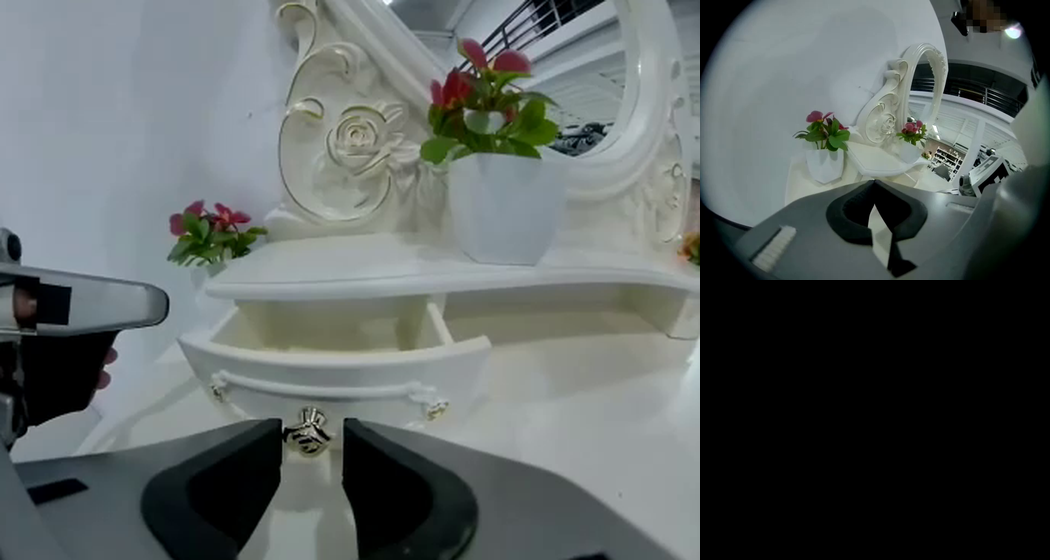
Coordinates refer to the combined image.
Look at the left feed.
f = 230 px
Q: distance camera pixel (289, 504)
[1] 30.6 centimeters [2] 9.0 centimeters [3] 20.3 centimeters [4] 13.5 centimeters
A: [2]
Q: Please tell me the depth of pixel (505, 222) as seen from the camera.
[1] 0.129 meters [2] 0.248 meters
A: [1]
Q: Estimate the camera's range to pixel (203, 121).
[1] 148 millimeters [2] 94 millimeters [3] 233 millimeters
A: [3]
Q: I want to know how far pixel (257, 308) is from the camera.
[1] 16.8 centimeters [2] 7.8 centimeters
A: [1]
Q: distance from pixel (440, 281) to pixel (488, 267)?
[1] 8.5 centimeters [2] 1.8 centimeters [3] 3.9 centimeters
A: [3]
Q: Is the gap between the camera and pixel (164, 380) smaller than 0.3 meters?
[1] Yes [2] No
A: [1]
